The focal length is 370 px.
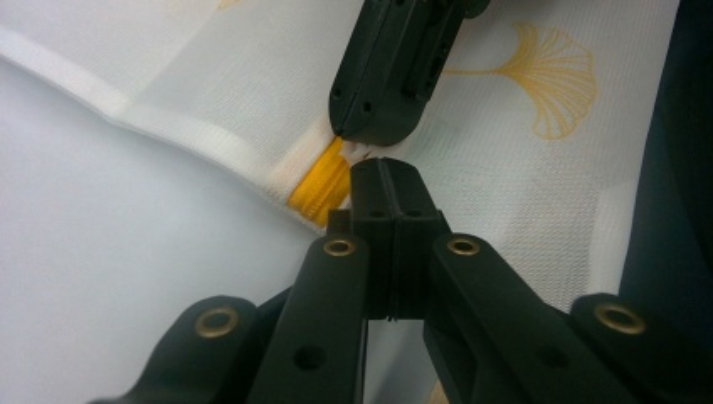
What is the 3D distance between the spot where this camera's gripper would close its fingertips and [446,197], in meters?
0.020

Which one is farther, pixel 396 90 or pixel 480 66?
pixel 480 66

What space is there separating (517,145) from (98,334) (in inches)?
5.45

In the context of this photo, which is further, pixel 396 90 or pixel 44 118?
pixel 44 118

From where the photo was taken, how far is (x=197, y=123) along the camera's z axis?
0.379ft

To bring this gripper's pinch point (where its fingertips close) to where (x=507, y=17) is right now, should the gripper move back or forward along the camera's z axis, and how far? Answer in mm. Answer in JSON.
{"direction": "forward", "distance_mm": 31}

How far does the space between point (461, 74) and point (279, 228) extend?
0.281 feet

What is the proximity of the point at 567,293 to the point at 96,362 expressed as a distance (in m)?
0.129

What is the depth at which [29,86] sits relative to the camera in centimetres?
13.7

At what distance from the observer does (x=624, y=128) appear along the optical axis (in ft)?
0.415

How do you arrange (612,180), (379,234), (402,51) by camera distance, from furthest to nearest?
(612,180) > (402,51) > (379,234)

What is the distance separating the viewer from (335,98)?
0.355 ft

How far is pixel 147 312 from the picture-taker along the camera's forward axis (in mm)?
101

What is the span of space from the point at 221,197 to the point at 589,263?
0.115m

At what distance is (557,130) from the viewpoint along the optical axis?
0.412 feet

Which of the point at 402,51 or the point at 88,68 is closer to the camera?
the point at 402,51

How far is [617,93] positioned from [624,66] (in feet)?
0.044

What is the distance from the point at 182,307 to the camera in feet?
0.333

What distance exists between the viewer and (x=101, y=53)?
0.126 m

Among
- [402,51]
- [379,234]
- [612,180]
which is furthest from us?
[612,180]

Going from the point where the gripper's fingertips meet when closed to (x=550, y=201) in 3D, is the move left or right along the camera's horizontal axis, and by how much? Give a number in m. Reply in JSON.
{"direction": "right", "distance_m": 0.052}

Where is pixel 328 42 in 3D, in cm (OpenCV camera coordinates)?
(-1.0, -5.6, 12.7)

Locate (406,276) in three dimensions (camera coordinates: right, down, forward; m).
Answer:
(0.010, 0.015, 0.076)

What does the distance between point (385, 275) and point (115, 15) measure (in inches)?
5.54

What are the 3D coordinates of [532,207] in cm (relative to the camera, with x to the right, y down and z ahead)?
(5.5, 0.2, 11.5)

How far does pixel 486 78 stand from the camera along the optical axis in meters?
0.134

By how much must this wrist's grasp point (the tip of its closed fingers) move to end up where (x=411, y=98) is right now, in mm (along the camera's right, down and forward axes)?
(6, -32, -7)
